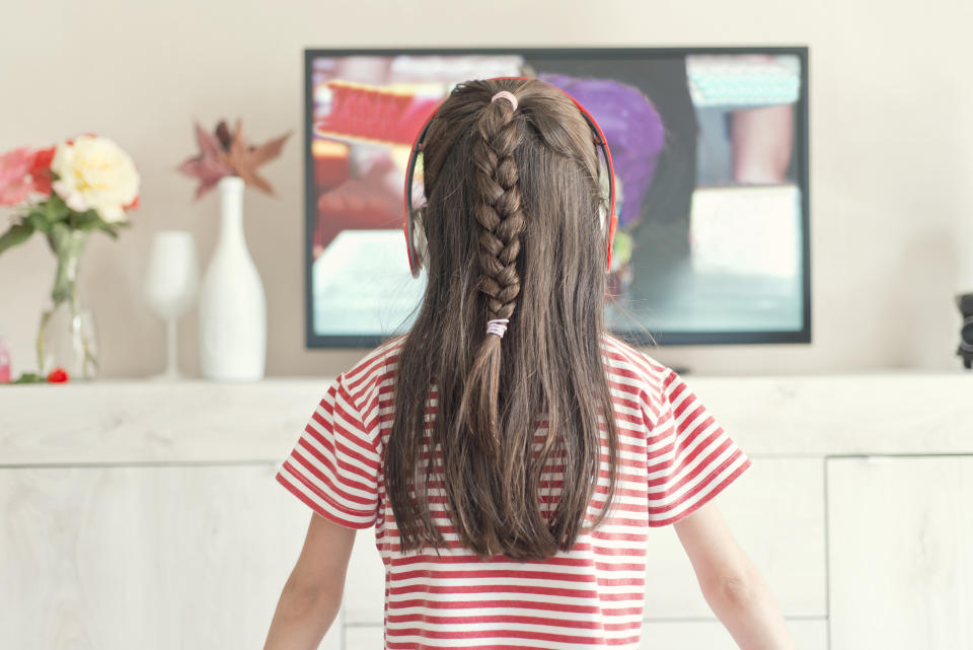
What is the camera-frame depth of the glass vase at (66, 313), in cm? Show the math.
Edges: (59, 227), (68, 379)
Physical size across the view ≈ 32.2 cm
Apparent size = sqrt((68 - 59)^2 + (379 - 227)^2) = 152 px
Focal length ≈ 860 px
Depth = focal length * physical size / apparent size = 860 * 32.2 / 152 = 182.2 cm
